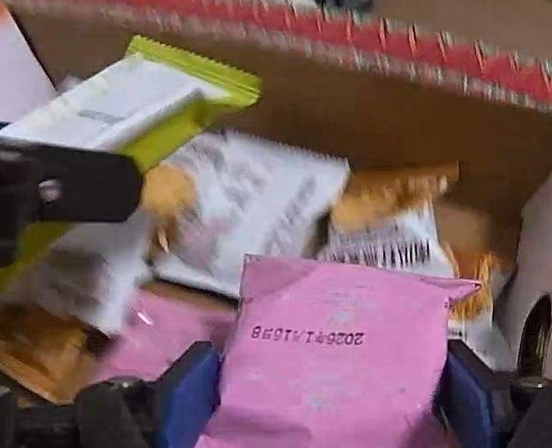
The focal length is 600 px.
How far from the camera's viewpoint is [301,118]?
28.7 cm

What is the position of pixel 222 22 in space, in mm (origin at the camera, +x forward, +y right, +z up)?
(419, -41, 146)

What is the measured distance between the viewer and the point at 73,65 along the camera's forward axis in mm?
331

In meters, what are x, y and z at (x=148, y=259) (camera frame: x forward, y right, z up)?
(0.263, -0.057, -0.016)

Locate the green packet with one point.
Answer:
(134,108)

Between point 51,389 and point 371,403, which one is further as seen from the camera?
point 51,389

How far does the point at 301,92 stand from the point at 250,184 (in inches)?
1.96

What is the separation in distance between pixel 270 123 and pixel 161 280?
9.5 cm

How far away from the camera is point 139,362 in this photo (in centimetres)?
22.8

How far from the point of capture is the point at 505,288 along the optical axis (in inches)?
9.81

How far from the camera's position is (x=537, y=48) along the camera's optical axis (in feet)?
2.637

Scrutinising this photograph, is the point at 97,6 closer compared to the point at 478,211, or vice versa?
the point at 478,211

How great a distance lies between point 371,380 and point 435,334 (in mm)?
19

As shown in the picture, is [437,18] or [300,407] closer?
[300,407]

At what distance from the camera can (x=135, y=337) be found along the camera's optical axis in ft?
0.778

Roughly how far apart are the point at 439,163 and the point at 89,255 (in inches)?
6.33

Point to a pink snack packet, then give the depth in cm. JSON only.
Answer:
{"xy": [328, 398], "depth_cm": 11.8}

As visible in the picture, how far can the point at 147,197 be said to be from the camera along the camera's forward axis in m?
0.280

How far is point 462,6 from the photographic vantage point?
0.865m
